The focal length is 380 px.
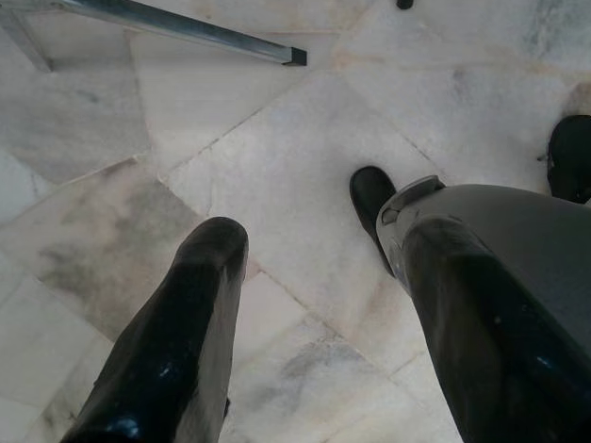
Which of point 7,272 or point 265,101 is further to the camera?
point 7,272

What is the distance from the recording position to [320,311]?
2.124 ft

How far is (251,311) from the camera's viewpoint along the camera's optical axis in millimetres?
658

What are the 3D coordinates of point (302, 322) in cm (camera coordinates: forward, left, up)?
(65.4, -1.2, -17.5)

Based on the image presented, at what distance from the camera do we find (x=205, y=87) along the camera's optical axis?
59.3 cm

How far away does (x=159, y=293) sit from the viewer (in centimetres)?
6.6

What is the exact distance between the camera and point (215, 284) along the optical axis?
6.9 centimetres

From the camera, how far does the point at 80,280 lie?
672 mm

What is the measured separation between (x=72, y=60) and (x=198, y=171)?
0.26m

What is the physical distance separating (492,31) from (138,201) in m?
0.61

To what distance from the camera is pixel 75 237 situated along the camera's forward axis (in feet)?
2.15

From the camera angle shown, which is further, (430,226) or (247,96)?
(247,96)

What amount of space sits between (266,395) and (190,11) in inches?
25.82

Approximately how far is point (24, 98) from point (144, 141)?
0.21 metres

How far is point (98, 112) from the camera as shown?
0.61 metres

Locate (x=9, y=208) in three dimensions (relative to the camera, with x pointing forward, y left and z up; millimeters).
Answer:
(657, 498, 22)

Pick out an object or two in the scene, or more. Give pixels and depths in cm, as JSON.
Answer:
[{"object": "pale marble floor tiles", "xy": [276, 164], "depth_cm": 61.0}]

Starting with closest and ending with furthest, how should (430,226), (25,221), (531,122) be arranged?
(430,226) → (531,122) → (25,221)
